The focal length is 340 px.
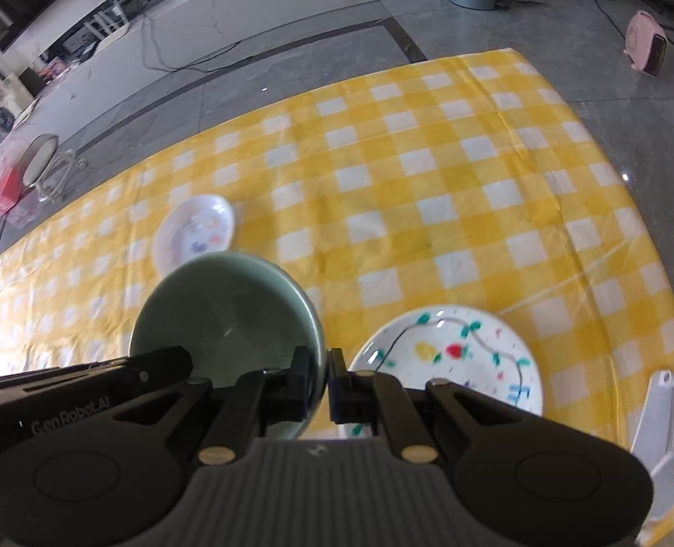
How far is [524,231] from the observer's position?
26.4 cm

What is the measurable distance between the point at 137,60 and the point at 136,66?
0.034 metres

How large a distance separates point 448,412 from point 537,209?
10.33 inches

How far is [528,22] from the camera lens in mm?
947

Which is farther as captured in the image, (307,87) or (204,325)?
(307,87)

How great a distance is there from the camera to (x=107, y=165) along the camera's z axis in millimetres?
1137

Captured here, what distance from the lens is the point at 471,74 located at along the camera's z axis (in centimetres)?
34.3

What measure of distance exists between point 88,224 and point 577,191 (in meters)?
0.602

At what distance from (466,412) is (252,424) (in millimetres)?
49

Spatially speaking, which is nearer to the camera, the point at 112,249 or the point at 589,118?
the point at 112,249

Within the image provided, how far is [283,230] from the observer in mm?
316

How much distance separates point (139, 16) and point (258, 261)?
68.64 inches

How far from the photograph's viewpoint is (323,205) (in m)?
0.316

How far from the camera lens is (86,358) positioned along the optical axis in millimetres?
318

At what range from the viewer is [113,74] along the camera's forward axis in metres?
1.162

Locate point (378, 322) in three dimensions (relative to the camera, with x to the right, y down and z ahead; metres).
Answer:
(0.032, 0.038, 0.266)

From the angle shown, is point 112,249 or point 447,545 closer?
point 447,545

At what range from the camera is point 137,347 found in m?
0.135

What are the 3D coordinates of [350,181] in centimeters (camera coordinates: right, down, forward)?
(1.3, -8.6, 31.9)

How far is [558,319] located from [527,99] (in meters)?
0.251

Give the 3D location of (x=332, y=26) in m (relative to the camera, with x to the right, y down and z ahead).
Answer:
(-0.005, -0.989, 1.127)

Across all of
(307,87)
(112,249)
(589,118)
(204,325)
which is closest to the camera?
(204,325)

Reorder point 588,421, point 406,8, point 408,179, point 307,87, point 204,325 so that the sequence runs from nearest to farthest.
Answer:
point 204,325 → point 588,421 → point 408,179 → point 307,87 → point 406,8
